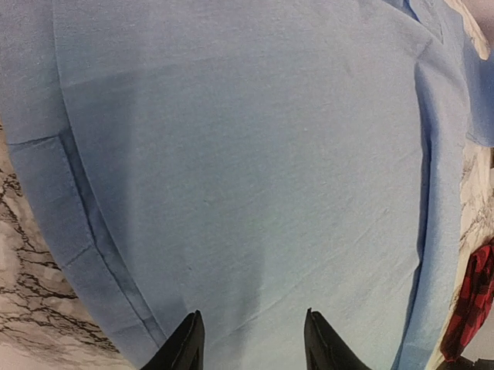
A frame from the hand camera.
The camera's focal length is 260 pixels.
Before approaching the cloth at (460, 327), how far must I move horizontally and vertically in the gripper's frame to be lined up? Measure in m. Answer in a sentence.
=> It's 0.354 m right and 0.251 m down.
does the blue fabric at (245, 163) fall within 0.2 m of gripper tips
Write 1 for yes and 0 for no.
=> 1
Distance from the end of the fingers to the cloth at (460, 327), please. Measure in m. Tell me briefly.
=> Estimated at 0.450 m.
